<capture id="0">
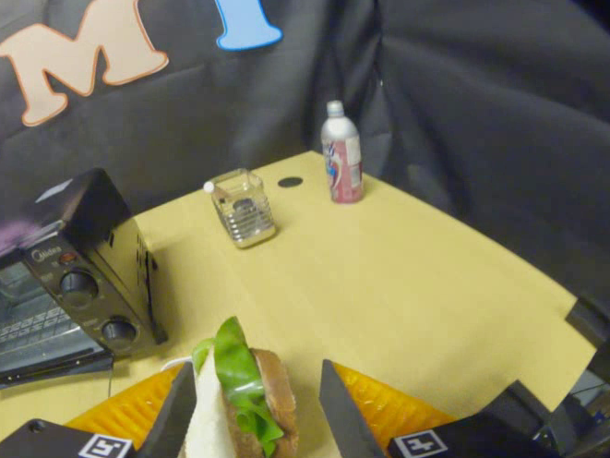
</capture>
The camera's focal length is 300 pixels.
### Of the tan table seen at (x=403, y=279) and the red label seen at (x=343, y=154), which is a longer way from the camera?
red label

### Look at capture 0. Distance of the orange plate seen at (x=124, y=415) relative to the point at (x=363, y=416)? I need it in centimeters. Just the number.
8.5

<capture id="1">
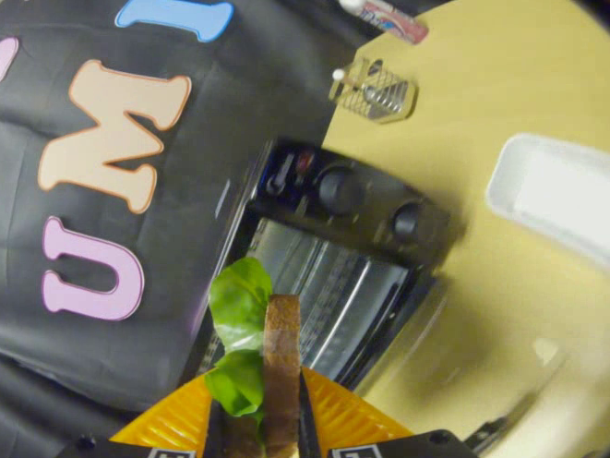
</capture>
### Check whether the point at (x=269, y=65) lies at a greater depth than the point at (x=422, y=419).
yes

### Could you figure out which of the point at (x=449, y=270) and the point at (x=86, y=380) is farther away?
point at (x=86, y=380)

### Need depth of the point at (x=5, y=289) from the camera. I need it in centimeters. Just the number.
53.0

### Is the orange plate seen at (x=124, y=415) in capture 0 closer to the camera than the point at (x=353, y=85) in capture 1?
yes

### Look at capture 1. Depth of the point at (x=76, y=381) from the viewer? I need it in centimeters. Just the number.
65.7

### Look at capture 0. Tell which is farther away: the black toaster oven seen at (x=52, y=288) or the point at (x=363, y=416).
black toaster oven seen at (x=52, y=288)

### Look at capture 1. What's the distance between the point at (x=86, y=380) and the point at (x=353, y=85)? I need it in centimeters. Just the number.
114.5

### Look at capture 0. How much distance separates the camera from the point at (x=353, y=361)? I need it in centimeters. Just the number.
25.3

